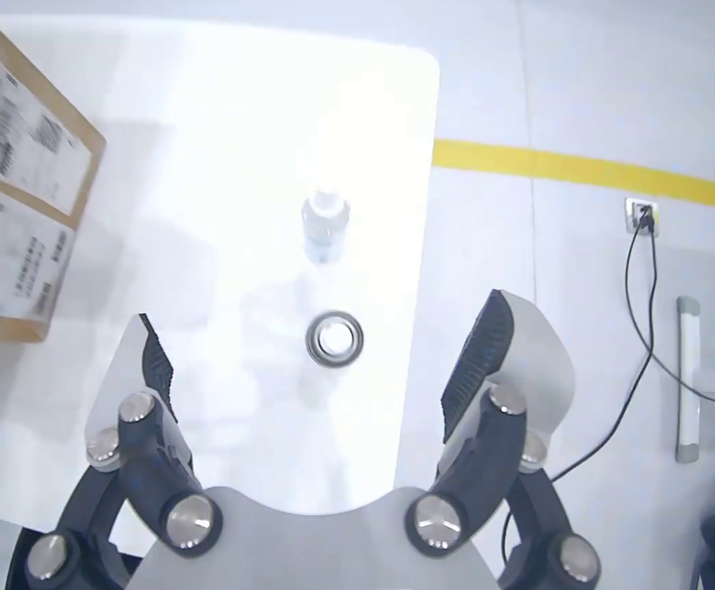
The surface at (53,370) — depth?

30.6 centimetres.

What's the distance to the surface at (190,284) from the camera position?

32.9 centimetres.

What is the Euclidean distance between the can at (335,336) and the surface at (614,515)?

107.6 centimetres.

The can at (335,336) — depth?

33.6 centimetres.

